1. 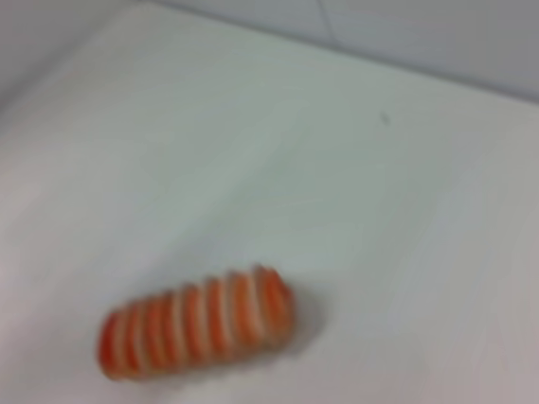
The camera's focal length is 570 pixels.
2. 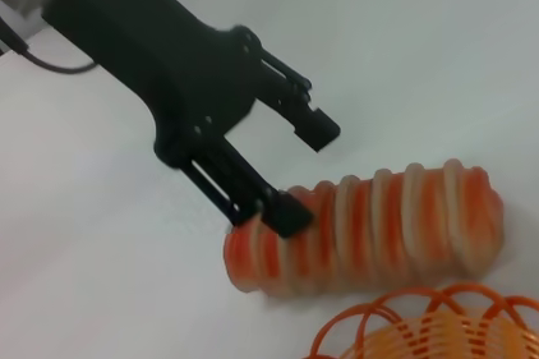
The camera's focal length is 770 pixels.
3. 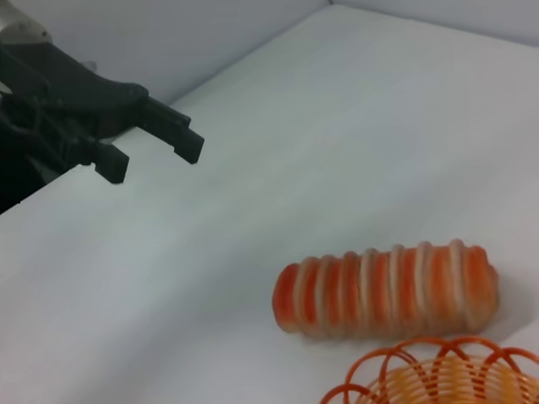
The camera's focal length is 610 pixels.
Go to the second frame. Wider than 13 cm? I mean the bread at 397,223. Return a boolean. False
